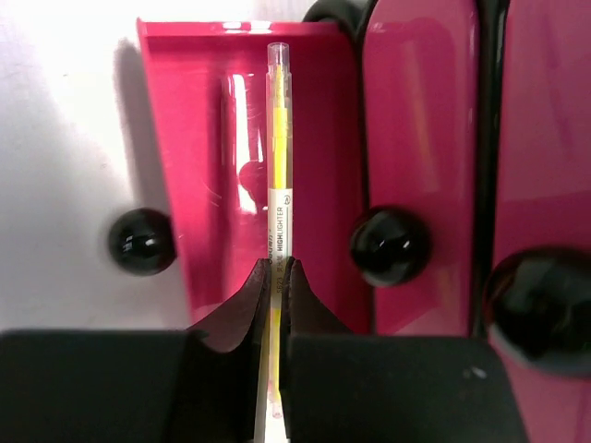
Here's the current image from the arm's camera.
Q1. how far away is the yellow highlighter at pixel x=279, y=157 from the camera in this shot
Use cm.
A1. 13.9cm

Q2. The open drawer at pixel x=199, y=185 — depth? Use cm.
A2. 18.0cm

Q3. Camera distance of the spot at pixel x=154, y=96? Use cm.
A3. 13.1cm

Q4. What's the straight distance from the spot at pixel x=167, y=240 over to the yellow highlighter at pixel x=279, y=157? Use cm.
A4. 6.1cm

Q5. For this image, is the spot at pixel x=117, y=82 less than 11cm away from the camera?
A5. no

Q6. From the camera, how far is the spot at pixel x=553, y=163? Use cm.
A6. 8.6cm

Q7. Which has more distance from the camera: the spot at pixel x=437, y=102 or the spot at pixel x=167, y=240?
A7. the spot at pixel x=167, y=240

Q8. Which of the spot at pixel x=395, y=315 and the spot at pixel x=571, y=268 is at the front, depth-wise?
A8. the spot at pixel x=571, y=268

